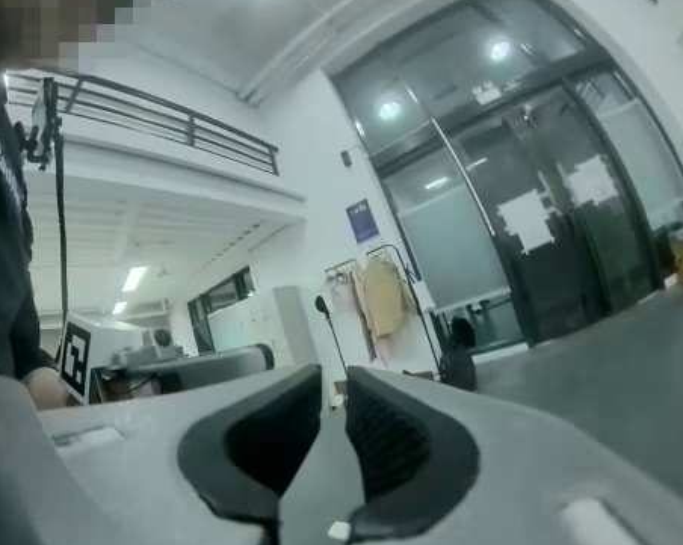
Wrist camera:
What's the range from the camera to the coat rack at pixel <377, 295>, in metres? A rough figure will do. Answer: 2.12 metres
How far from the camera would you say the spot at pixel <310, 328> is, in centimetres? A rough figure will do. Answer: 294 centimetres
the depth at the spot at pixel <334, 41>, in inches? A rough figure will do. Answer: 88 inches
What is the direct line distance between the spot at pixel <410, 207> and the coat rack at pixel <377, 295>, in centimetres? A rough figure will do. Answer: 114 centimetres
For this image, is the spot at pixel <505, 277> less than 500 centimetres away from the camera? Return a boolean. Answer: true
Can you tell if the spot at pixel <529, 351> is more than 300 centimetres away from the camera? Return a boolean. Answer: false
